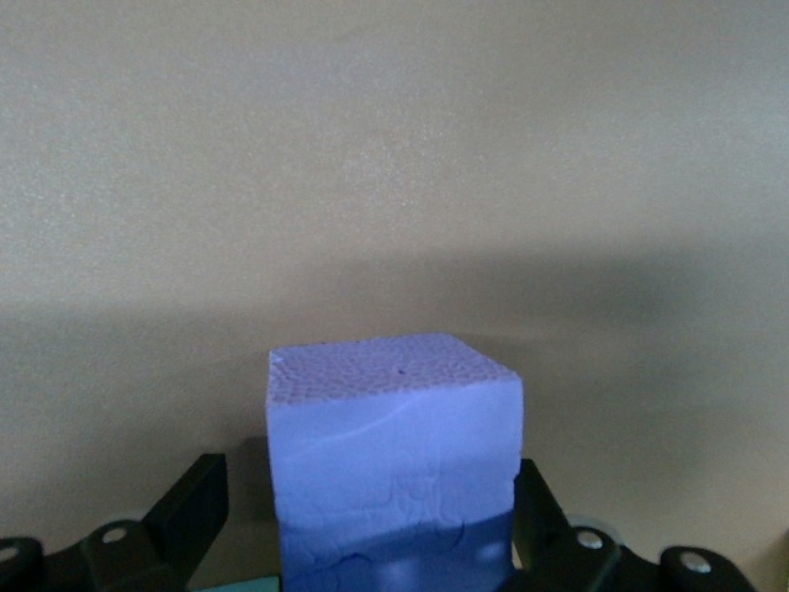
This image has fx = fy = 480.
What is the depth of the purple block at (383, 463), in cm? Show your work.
Actual size: about 5.7 cm
Endpoints: (271, 463), (518, 463)
Apparent size = 518 - 271 = 247 px
Depth = focal length * actual size / apparent size = 480 * 5.7 / 247 = 11.1 cm
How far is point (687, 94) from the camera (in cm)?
18.0
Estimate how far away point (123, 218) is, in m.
0.140
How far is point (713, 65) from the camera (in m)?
0.181
